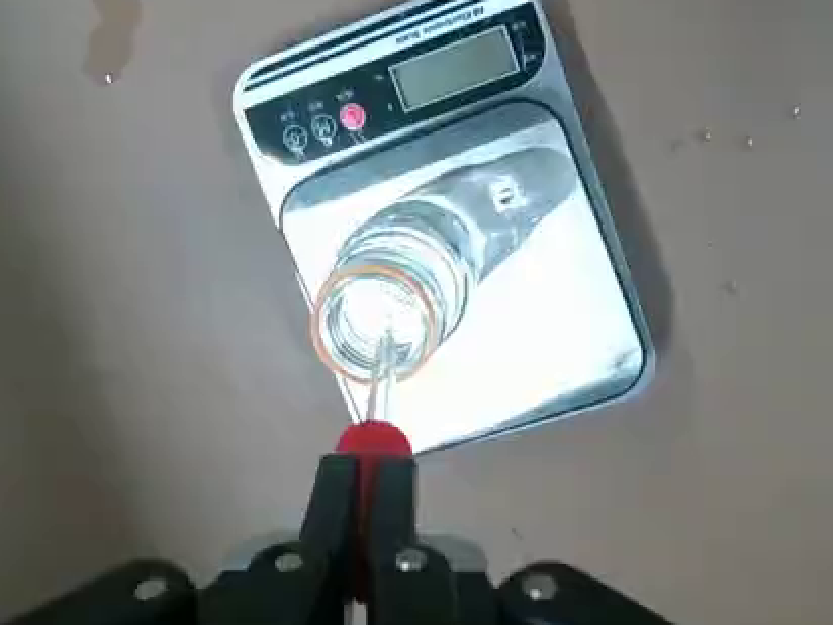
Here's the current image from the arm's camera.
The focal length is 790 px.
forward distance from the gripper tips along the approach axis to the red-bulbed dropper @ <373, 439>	0.006 m.
